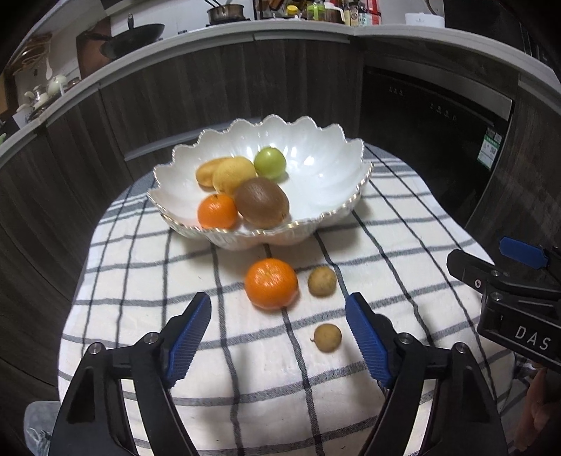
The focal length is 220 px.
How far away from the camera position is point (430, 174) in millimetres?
483

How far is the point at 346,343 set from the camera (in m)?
0.160

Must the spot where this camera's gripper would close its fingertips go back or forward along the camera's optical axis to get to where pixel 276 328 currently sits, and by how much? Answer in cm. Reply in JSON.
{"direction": "forward", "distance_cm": 4.5}

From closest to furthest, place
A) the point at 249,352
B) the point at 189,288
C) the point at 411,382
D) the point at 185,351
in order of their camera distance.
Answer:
the point at 411,382 → the point at 185,351 → the point at 249,352 → the point at 189,288

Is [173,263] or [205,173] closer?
[173,263]

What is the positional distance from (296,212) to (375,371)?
0.213 m

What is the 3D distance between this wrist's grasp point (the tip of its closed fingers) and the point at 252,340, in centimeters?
6.8

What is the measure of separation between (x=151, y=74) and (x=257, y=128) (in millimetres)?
556

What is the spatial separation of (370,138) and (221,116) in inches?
22.62

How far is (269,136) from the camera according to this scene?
0.351 metres

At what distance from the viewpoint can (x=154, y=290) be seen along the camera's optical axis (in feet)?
0.671

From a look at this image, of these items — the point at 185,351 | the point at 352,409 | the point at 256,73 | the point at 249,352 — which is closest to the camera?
the point at 185,351

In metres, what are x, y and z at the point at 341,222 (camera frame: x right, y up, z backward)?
(0.078, 0.019, -0.257)

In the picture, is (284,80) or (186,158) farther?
(284,80)

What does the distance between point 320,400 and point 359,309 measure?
3.81 inches

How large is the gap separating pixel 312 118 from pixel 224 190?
2.236 ft

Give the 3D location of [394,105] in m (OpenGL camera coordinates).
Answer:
(0.372, 0.425, -0.516)

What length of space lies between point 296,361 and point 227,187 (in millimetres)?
204

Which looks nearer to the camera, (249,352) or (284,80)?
(249,352)

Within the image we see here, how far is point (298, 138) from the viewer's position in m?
0.340

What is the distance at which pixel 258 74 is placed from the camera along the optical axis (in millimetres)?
592

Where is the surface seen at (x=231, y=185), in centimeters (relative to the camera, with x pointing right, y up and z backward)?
(-5.6, 6.4, -25.2)

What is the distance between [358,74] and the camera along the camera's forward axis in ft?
2.010

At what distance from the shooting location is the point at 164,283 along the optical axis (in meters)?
0.211

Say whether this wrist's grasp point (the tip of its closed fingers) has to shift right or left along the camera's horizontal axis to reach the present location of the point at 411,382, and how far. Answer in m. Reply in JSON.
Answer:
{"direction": "right", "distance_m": 0.043}

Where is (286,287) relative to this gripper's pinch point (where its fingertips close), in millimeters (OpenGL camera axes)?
(8, -5, -42)

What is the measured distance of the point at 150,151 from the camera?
27.31 inches
